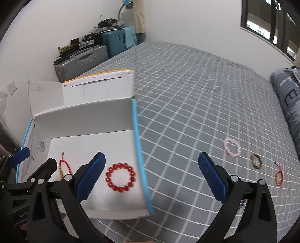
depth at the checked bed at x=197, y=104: 44.2 cm
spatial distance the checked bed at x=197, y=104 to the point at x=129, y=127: 28.4 cm
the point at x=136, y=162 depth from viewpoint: 27.4 cm
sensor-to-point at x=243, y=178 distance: 22.6 cm
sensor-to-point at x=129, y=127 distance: 32.6 cm
